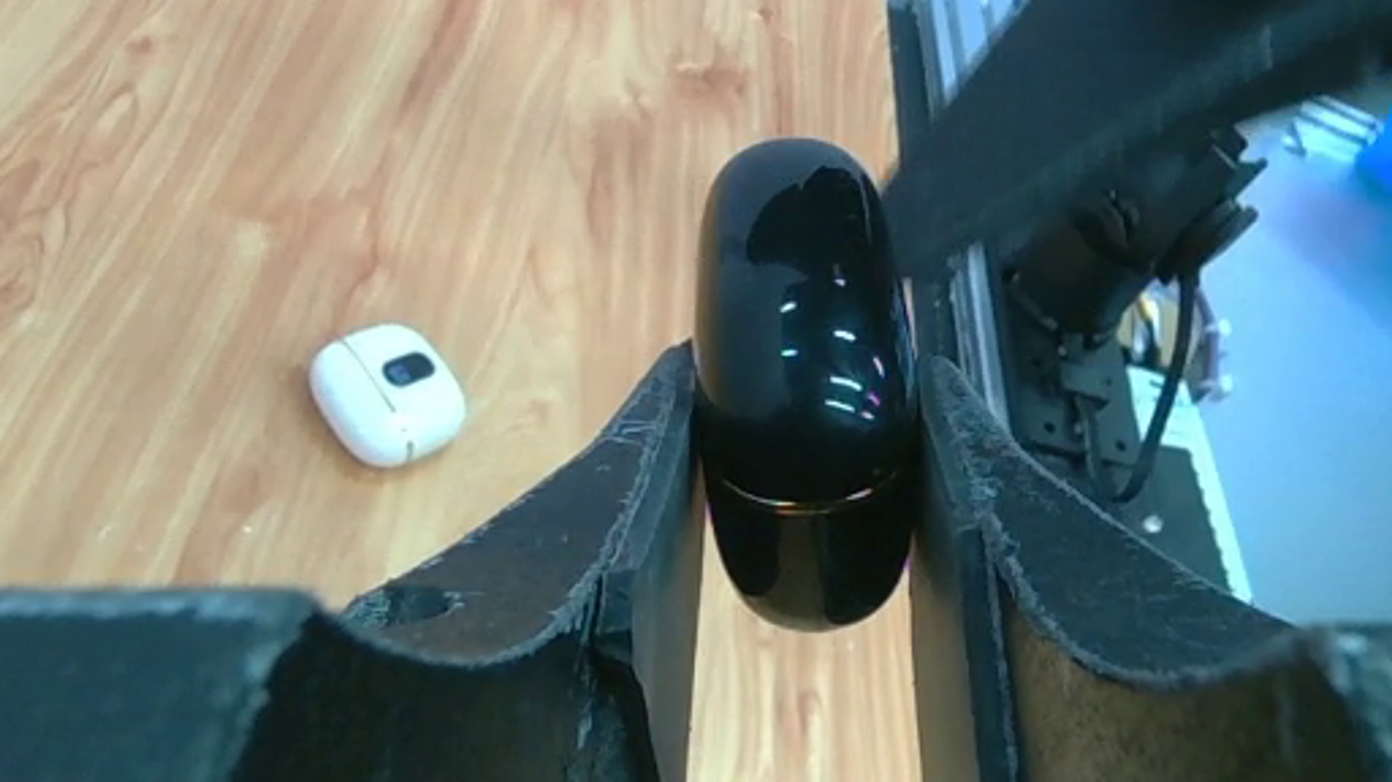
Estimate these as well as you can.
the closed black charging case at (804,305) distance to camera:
11.9 cm
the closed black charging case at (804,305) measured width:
2.2 cm
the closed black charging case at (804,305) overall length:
5.5 cm
